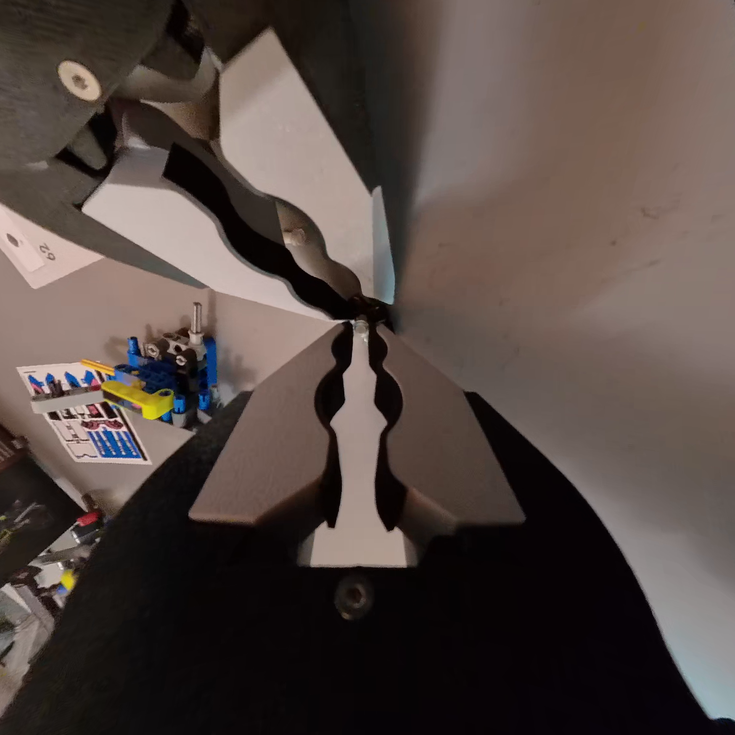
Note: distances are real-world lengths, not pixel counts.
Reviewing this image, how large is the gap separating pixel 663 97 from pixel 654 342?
0.085 metres

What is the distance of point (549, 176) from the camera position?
125 mm

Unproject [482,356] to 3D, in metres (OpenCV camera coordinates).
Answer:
(0.053, -0.005, 0.159)

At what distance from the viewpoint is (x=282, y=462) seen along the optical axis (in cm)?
7.5

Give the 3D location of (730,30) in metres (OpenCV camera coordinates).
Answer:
(0.105, -0.098, 0.100)

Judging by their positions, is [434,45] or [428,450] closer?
[428,450]

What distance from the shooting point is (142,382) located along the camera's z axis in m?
0.170

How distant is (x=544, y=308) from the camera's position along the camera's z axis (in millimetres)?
145

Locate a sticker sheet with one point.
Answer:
[89,413]

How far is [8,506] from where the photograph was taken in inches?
9.82

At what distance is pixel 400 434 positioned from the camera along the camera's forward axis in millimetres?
83

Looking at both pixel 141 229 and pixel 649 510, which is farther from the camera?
pixel 649 510

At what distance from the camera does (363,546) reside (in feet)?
0.776

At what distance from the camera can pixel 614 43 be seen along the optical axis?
0.106 metres

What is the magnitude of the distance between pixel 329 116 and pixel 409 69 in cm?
7.1

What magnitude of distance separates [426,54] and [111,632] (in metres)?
0.171

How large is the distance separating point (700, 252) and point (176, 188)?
173mm

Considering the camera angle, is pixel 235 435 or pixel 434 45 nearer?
pixel 235 435
